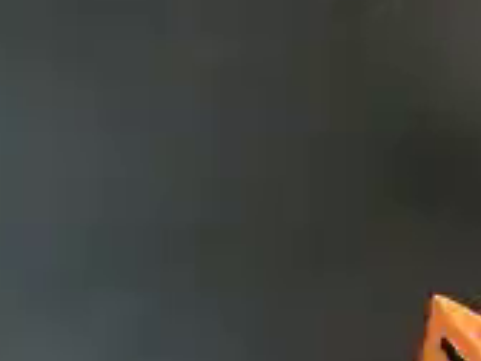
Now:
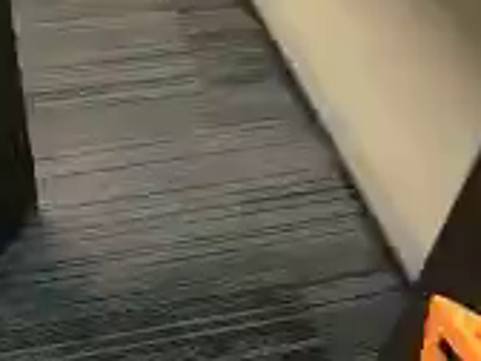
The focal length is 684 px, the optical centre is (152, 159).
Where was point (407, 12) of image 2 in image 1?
out of view
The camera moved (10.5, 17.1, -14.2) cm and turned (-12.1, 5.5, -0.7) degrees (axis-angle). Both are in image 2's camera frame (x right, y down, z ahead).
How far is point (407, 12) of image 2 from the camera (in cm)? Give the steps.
In image 1: out of view, so can't triangulate
Estimated depth ≈ 122.8 cm
